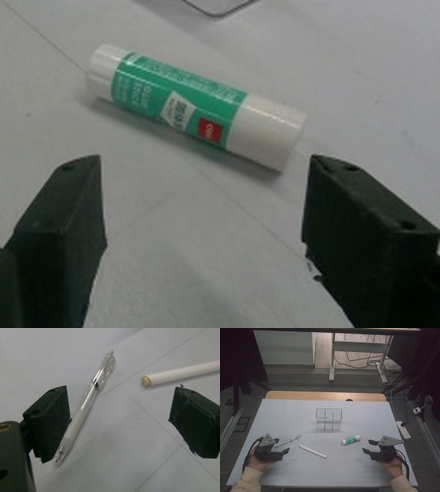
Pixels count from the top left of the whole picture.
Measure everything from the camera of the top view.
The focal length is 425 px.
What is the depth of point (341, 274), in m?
0.085
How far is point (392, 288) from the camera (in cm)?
7.1
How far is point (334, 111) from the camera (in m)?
0.203
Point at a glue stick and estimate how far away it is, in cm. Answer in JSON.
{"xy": [195, 119], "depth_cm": 17.4}
